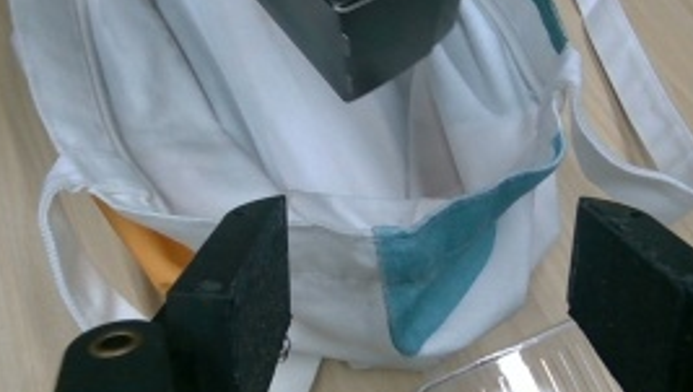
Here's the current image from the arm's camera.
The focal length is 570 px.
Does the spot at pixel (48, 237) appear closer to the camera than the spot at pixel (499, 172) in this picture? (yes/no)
Yes
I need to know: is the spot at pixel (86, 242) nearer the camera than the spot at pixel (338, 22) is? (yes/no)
No
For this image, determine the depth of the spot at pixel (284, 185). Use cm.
28.2 cm
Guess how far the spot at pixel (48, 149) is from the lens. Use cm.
28.4 cm
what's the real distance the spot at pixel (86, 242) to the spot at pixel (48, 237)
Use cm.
6.7 cm
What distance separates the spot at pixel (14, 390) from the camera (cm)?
23.9 cm
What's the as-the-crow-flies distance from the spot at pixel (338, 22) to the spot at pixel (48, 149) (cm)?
20.2 cm
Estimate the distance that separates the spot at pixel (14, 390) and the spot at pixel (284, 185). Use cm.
14.3 cm
